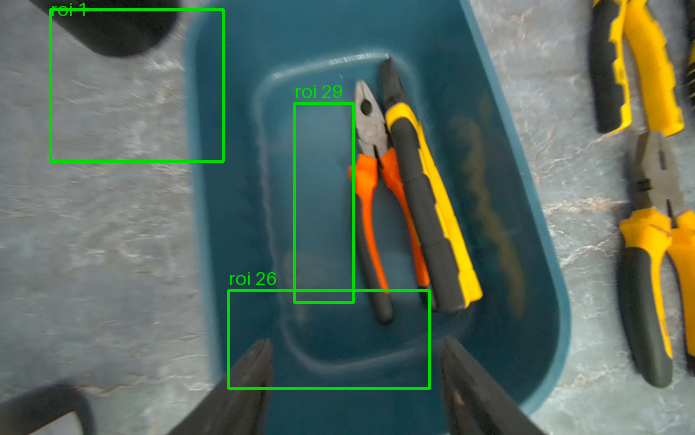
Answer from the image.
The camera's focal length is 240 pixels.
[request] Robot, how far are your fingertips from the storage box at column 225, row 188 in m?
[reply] 0.110 metres
